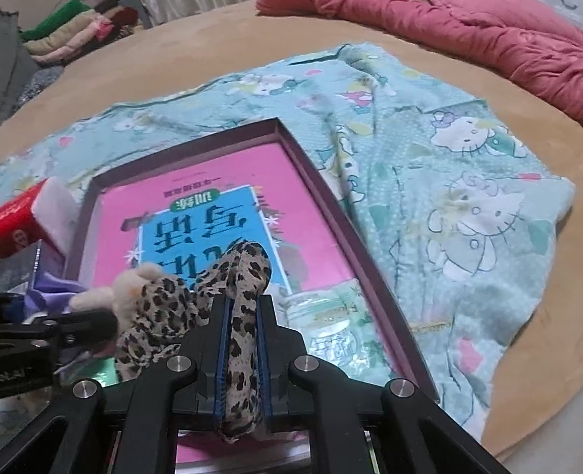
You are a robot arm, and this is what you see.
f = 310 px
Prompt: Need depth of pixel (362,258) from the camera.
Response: 200 millimeters, roughly.

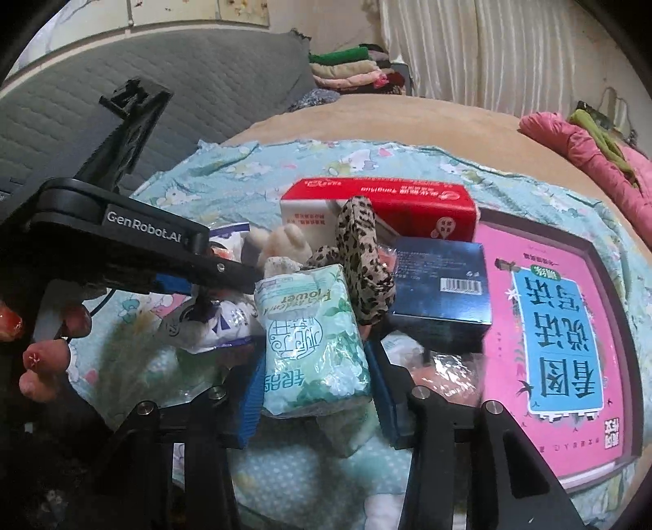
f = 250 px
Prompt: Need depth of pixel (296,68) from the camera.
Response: 1149 millimeters, roughly.

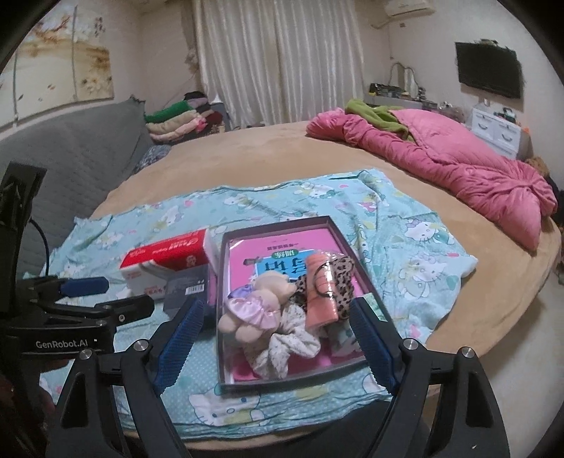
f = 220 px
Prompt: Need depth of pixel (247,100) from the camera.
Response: 2369 millimeters, roughly.

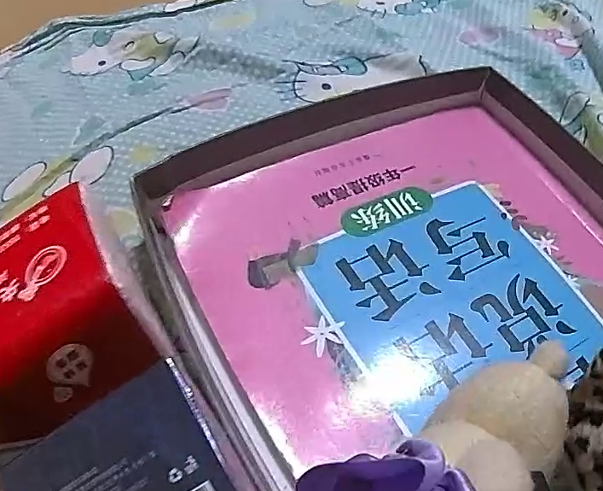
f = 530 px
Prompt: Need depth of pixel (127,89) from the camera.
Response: 369 millimeters, roughly.

